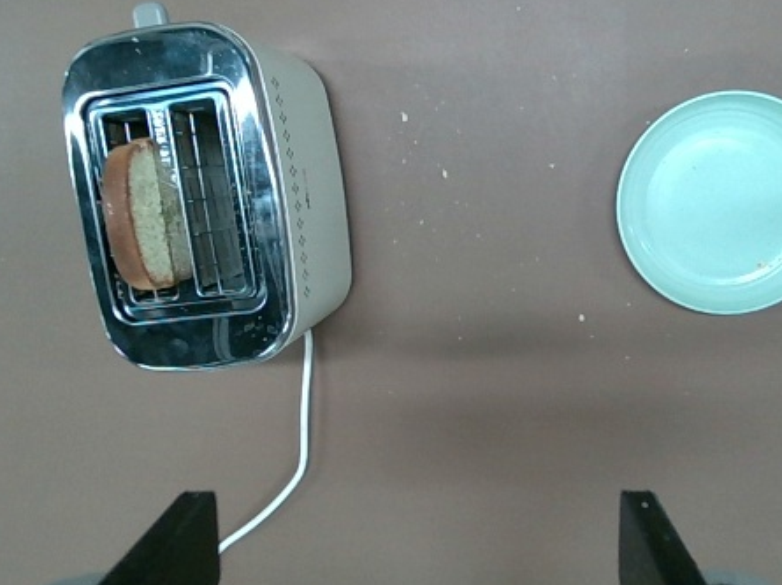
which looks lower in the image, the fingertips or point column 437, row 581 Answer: point column 437, row 581
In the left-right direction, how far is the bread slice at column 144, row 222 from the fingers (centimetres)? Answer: left 20.3 centimetres
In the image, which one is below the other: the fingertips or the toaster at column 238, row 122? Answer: the fingertips
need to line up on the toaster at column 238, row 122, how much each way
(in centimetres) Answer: left 14.7 centimetres; up 12.2 centimetres
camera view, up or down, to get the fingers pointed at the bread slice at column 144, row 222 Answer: up
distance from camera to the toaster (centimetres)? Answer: 47.0 centimetres
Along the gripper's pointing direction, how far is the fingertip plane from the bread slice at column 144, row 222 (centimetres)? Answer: 29.3 centimetres
